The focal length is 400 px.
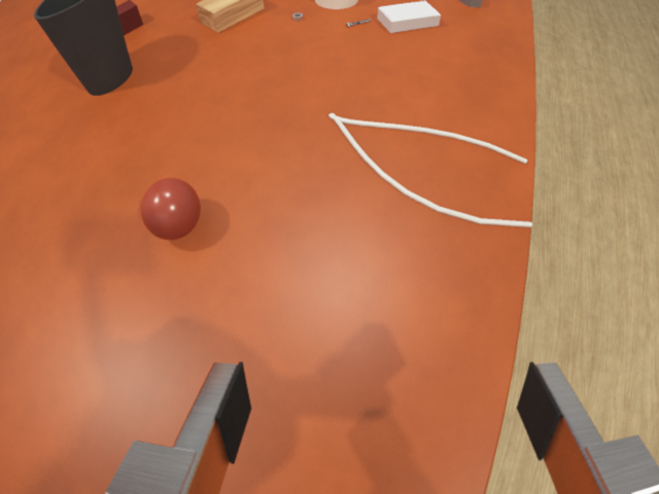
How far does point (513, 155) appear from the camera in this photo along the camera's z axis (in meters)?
0.28

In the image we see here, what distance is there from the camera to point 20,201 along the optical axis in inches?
11.09

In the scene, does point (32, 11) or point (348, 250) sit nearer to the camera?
point (348, 250)

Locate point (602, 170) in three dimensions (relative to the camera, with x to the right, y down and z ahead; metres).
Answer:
(1.174, -0.335, 1.443)

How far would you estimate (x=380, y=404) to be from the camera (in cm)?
20.7

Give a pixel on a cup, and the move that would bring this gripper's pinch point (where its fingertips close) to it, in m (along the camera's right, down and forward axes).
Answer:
(88, 41), offset (-0.232, -0.227, 0.138)

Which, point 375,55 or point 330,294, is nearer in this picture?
point 330,294

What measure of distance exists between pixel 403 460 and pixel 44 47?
0.60m

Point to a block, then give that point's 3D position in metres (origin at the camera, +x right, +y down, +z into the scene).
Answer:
(408, 16), at (0.074, -0.226, 0.347)

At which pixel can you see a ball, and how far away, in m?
(170, 208), 0.227 m

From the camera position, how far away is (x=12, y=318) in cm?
23.4

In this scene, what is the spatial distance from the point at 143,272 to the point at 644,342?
153.3cm

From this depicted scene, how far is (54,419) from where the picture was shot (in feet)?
0.66

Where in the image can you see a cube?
[129,16]

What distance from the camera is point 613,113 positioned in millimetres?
1612

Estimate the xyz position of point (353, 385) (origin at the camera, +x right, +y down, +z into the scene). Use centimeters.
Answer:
(1.3, 7.6, 21.3)

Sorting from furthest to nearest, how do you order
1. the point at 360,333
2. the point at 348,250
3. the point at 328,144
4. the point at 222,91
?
1. the point at 222,91
2. the point at 328,144
3. the point at 348,250
4. the point at 360,333

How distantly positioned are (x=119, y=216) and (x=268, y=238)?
0.381 feet

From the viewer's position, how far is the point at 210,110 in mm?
313

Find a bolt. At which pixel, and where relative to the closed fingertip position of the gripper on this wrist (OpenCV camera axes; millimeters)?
[356,23], offset (4, -277, 225)

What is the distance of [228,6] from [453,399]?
39.8cm

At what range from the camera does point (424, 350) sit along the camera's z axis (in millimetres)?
220

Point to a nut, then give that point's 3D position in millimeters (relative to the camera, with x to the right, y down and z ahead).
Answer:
(298, 16), at (-36, -235, 368)
